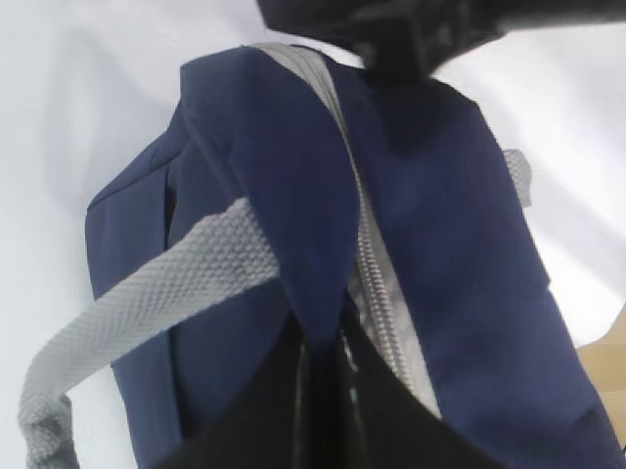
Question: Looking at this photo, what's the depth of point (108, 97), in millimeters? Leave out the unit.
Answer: 320

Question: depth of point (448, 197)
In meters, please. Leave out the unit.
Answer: 0.147

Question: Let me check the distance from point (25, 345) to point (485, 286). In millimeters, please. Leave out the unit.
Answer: 261

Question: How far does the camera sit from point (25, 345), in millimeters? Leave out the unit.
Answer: 280

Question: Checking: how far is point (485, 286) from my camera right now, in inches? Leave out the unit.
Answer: 5.7

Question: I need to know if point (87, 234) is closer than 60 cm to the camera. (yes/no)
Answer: yes

